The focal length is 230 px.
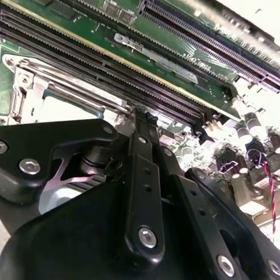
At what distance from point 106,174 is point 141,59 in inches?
2.22

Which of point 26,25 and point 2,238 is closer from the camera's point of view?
point 2,238

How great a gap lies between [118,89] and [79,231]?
0.101 meters

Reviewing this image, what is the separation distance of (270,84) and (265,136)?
0.050 metres

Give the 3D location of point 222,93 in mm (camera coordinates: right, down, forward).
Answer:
(45, -26, 130)

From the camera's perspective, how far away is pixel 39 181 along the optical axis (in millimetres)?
68

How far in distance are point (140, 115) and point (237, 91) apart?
0.059 metres

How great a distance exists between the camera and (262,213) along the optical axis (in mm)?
184

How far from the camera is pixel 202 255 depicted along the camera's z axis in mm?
66

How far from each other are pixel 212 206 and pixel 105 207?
5.4 cm

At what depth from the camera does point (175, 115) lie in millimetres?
156

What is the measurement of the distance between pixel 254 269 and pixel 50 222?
2.70 inches

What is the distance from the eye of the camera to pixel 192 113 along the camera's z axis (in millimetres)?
157

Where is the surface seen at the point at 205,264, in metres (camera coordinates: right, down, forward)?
(0.018, 0.034, 0.064)

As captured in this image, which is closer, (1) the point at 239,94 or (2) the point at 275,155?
(1) the point at 239,94

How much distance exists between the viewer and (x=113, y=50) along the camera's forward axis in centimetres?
10.1

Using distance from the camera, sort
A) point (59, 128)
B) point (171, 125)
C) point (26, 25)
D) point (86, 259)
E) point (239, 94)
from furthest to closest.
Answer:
point (171, 125), point (239, 94), point (26, 25), point (59, 128), point (86, 259)

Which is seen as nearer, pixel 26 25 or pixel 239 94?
pixel 26 25

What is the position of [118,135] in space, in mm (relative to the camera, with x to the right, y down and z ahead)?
(-11, -2, 119)

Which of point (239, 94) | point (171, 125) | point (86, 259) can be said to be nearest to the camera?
point (86, 259)

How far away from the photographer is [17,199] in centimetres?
6.8

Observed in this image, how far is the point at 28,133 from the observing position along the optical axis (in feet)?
0.270

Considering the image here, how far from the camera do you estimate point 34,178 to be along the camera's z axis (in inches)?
2.65
